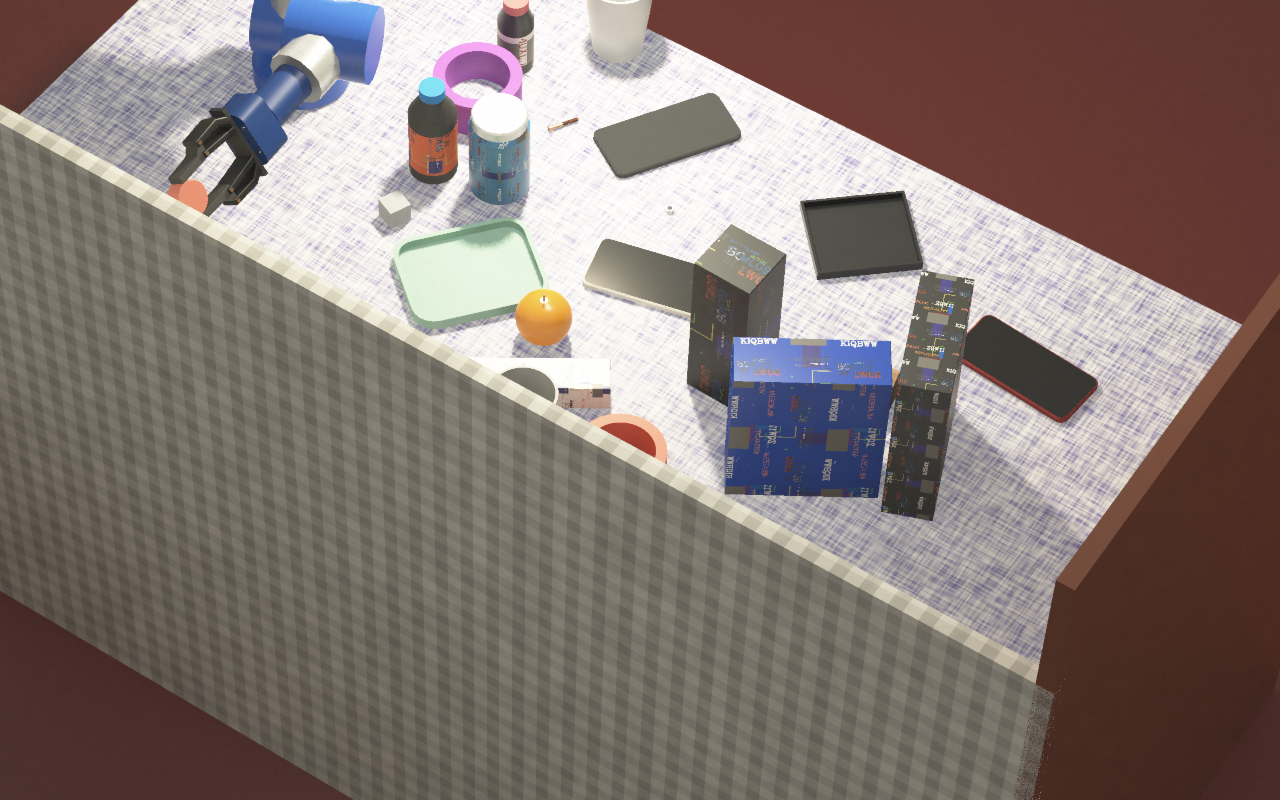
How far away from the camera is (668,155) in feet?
14.599

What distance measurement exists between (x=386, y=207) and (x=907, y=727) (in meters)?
0.949

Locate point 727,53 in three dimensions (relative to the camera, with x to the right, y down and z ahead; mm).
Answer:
(123, -486, 5412)

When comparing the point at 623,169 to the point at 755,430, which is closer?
the point at 755,430

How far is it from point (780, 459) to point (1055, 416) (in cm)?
33.2

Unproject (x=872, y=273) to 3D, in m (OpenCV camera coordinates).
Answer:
(0.263, -0.143, 4.358)

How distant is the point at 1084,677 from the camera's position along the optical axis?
3.715 m

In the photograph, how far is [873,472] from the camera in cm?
412.8

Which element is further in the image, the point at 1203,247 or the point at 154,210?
the point at 1203,247

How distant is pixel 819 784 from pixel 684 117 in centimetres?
89.2

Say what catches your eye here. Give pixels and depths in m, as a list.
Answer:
- box (807,417): 4.053 m

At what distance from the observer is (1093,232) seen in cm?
522.7

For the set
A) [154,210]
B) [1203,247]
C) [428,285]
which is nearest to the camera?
[154,210]

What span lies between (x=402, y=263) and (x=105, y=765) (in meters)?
0.771

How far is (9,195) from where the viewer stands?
4121mm

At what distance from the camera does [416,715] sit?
4.396 metres

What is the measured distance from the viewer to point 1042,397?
4.246 meters

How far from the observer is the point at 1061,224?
206.08 inches
